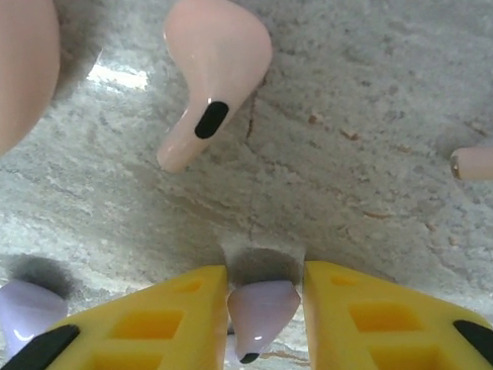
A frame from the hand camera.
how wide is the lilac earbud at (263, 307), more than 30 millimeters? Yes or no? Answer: No.
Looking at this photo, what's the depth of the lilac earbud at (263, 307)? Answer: Approx. 84 millimeters.
